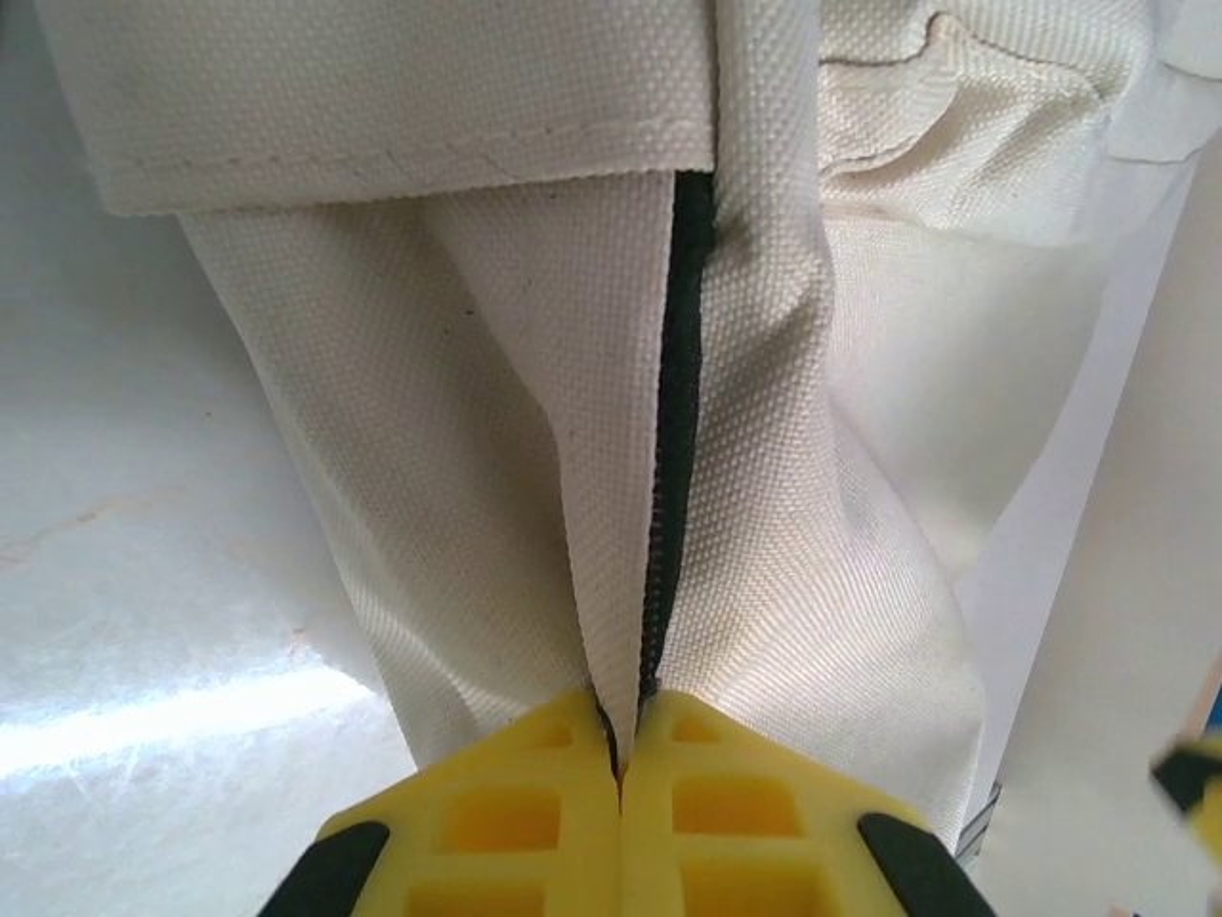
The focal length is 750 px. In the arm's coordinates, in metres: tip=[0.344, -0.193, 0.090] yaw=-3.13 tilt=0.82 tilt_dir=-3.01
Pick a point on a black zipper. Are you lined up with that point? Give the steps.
Black zipper: pixel (694, 186)
Going straight down, the gripper lands at: (498, 656)
Gap right in the image ~ 0.011 m
Gap up in the image ~ 0.065 m
Image right, in the arm's axes = (cos(yaw), sin(yaw)) = (cos(-3.13), sin(-3.13)) = (-1.000, -0.012)
Image up, in the arm's axes = (-sin(yaw), cos(yaw)) = (0.012, -1.000)
Move = gap right * image right + gap up * image up = 0.011 * (-1.000, -0.012) + 0.065 * (0.012, -1.000) = (-0.010, -0.065) m
New position = tip + move = (0.344, -0.193) + (-0.010, -0.065) = (0.334, -0.258) m
Length of the move = sqrt((-0.010)**2 + (-0.065)**2) = 0.066 m
Lined up (within 0.02 m)? 0.066 >= 0.02, so no
